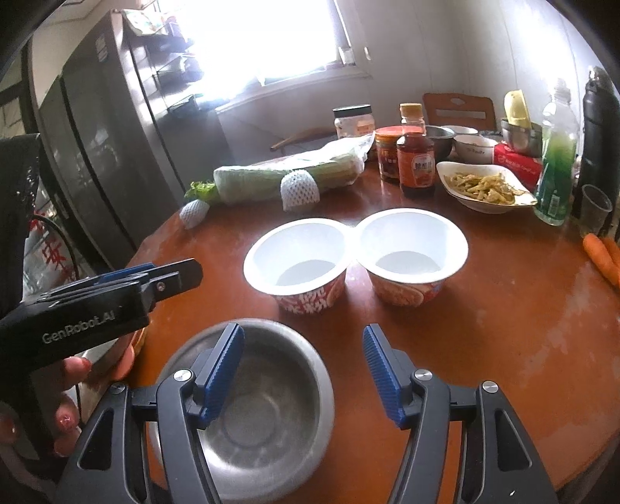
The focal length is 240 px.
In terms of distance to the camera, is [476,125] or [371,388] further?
[476,125]

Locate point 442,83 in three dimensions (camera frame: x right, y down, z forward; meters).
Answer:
(0.778, -1.035, 0.903)

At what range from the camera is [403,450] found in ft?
0.386

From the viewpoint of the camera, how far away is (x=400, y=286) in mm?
181

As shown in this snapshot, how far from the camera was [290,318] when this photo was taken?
0.234 m

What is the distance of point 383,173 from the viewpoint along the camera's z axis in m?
0.413

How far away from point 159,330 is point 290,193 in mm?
274

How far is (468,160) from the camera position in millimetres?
385

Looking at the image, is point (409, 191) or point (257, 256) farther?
point (409, 191)

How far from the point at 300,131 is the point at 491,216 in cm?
123.4

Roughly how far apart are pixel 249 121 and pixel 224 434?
1.474m

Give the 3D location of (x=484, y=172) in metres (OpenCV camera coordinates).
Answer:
(0.327, -0.169, 0.325)

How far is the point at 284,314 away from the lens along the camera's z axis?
0.240m

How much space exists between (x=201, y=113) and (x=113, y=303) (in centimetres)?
113.9

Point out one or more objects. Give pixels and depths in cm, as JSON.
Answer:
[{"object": "steel bowl", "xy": [248, 411], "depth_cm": 16.6}, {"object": "table", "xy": [484, 330], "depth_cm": 16.4}]

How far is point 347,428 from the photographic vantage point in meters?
0.143

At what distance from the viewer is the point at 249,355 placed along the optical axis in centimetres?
18.9

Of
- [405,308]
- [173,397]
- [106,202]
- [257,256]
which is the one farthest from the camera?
[106,202]
